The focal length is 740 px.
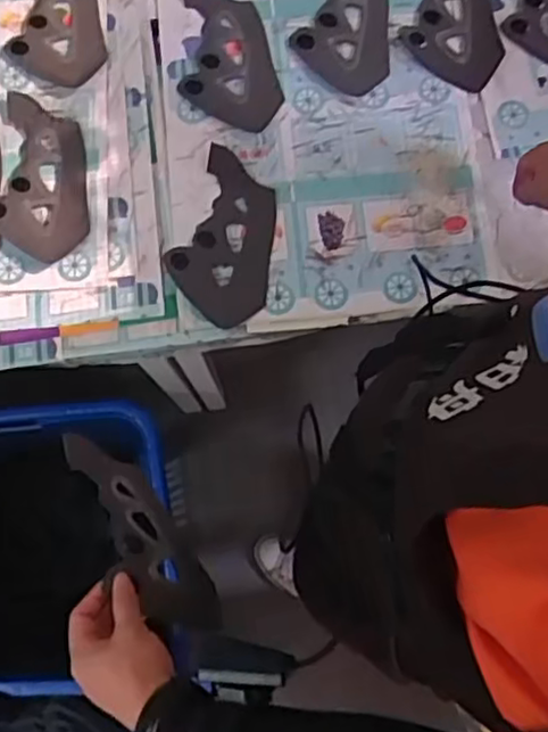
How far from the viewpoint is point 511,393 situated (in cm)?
44.0

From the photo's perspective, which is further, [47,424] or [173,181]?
[47,424]

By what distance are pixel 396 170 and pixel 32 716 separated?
913mm

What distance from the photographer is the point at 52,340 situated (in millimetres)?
897

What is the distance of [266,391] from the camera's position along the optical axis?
1.716m

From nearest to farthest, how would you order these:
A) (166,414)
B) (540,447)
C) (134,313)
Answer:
(540,447)
(134,313)
(166,414)

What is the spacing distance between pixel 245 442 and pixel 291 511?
187 mm

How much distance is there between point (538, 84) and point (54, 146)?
0.654 meters

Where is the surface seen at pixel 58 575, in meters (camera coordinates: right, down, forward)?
(-0.478, 0.463, 1.665)

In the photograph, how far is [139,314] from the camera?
2.965ft

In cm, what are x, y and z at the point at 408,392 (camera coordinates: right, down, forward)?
(10.5, 2.0, 57.6)

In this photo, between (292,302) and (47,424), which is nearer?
(292,302)

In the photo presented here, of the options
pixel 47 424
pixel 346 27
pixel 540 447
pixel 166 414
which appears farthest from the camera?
pixel 166 414

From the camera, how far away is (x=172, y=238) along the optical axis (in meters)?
0.921

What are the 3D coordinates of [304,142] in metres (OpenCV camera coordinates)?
(0.040, -0.292, 0.961)

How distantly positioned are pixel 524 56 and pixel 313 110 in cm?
30.5

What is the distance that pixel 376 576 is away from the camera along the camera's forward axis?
22.92 inches

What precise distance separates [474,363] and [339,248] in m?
0.453

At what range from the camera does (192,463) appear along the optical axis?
1668 millimetres

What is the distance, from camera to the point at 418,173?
0.958 meters

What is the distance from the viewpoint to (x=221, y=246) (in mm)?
915

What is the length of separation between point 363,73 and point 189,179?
28.4cm
